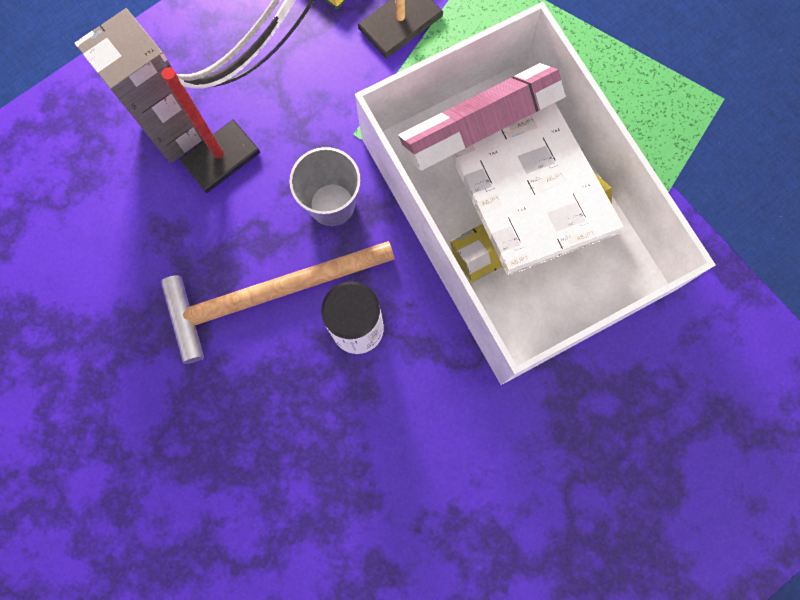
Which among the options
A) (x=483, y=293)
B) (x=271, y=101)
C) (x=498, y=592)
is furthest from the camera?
(x=271, y=101)

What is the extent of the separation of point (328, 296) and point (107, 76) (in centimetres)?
33.7

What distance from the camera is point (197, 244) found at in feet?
3.090

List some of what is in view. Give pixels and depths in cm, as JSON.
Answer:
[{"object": "can", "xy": [353, 317], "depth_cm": 79.4}, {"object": "cup", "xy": [326, 185], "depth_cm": 95.3}]

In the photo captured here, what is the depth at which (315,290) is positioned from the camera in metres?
0.926

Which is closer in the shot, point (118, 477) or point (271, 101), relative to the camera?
point (118, 477)

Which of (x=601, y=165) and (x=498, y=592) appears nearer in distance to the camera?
(x=498, y=592)

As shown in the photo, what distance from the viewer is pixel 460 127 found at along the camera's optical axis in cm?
83.8

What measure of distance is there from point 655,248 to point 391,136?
14.75 inches

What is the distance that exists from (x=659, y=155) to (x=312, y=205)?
0.470 metres

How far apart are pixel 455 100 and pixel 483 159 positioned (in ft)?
0.488

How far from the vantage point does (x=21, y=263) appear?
36.98 inches

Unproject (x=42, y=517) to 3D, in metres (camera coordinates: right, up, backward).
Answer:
(-0.435, -0.265, -0.869)

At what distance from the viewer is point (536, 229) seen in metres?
0.836

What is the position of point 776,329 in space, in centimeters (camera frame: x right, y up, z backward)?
(47.9, -3.8, -90.8)

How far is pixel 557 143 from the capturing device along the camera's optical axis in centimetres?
87.4

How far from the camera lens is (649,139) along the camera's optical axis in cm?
96.4

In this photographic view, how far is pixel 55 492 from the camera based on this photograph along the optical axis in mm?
875
